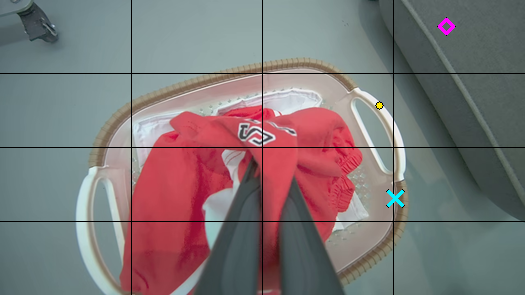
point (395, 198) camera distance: 0.215 metres.
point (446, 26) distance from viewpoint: 0.304 metres.
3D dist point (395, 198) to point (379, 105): 0.103 metres.
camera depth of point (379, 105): 0.217 metres.
